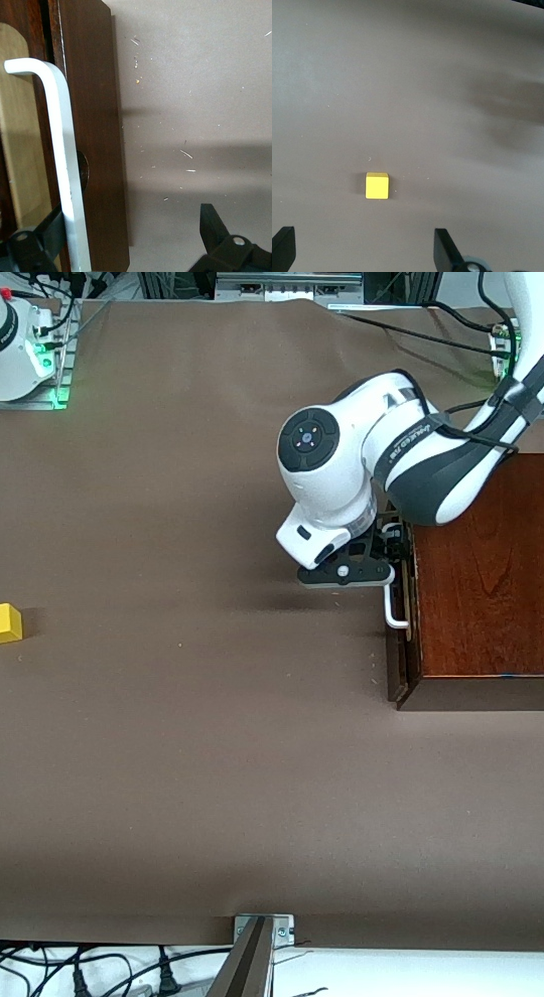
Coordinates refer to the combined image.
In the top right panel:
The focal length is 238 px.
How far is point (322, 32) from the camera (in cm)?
53.9
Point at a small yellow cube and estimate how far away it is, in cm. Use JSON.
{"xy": [377, 185], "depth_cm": 52.5}
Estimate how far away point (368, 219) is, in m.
0.587
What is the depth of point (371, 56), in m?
0.545
